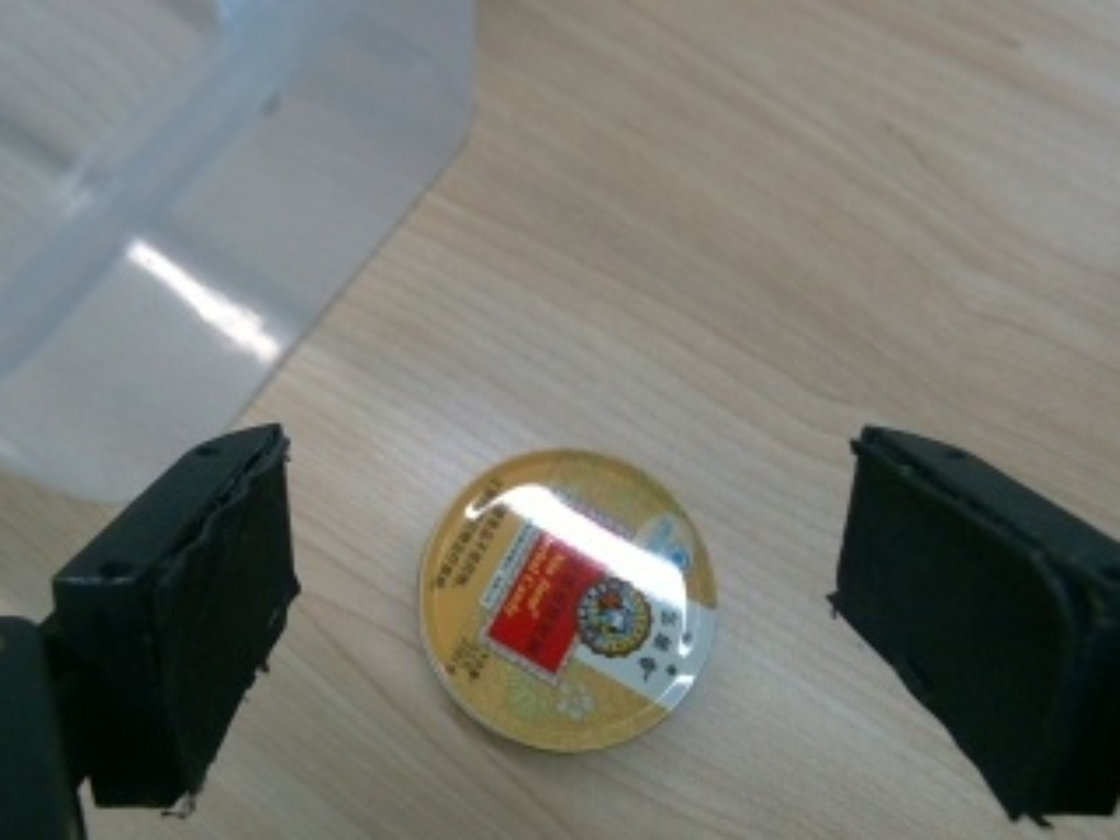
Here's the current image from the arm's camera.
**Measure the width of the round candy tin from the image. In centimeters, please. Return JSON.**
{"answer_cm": 6.8}

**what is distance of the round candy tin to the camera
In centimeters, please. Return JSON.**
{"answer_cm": 17.7}

